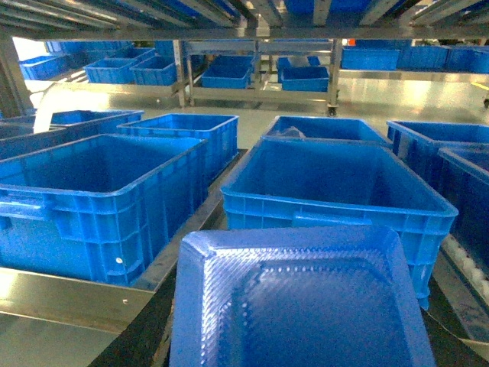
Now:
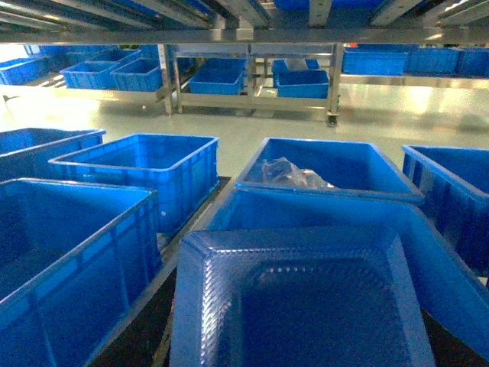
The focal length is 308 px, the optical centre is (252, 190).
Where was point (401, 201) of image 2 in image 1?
[377, 146]
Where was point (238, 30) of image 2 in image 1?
[258, 29]
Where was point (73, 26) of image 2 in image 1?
[125, 24]
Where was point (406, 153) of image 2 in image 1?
[390, 126]
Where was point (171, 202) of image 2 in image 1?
[210, 157]
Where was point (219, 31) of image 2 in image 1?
[243, 30]
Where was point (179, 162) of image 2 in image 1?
[215, 127]
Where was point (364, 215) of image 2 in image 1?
[352, 156]
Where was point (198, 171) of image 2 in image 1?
[225, 139]
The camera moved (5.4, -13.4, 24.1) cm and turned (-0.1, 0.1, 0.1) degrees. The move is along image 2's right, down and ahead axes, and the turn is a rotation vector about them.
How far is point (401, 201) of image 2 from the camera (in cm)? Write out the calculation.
In image 1: (377, 146)
Lens distortion: small
With the camera's turn undone = (377, 146) rotated by (0.1, -0.1, -0.1) degrees = (376, 145)
Parallax in y = 145 - 201 = -56 px
Pixels from centre = 145 - 190 = -45 px
Depth = (focal length × move down - pixels from centre × move ahead) / parallax = (308 × (-13.4) - (-45) × 24.1) / (-56) = (-4127.2 - (-1084.5)) / (-56) = -3042.7 / (-56) = 54.3 cm
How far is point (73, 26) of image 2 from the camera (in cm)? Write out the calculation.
In image 1: (125, 24)
Lens distortion: small
With the camera's turn undone = (125, 24) rotated by (0.1, -0.1, -0.1) degrees = (124, 23)
Parallax in x = 124 - 73 = 51 px
Pixels from centre = 124 - 252 = -128 px
Depth = (focal length × move right - pixels from centre × move ahead) / parallax = (308 × 5.4 - (-128) × 24.1) / 51 = (1663.2 - (-3084.8)) / 51 = 4748 / 51 = 93.1 cm
